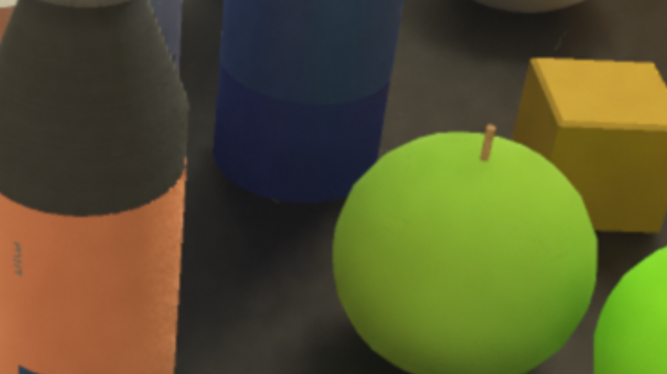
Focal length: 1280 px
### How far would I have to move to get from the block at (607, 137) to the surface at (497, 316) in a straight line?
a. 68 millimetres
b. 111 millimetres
b

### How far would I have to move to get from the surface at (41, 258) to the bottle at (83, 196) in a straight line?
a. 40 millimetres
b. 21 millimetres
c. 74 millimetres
b

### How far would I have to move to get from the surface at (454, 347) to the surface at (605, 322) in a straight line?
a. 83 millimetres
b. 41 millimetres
b

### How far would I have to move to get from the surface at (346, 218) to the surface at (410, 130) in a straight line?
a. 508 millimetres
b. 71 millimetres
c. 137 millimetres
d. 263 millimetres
c

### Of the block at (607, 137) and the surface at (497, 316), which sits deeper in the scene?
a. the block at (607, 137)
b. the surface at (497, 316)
a

